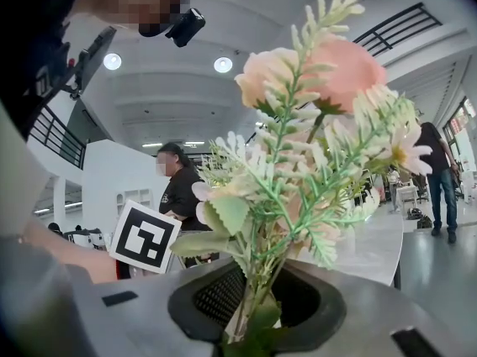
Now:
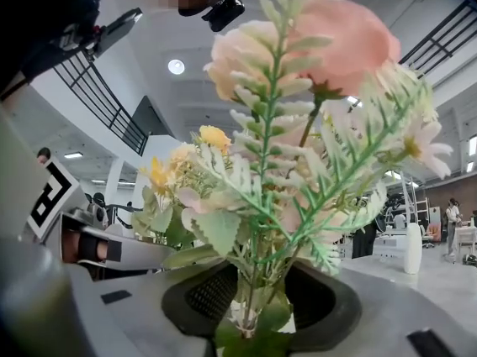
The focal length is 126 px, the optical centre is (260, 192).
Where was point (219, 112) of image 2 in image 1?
[159, 106]
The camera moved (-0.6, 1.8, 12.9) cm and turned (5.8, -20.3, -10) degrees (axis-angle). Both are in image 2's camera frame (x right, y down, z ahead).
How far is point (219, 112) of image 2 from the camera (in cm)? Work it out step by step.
Same point in image 1: (159, 106)
Lens distortion: too large to triangulate
Estimated depth ≈ 470.4 cm
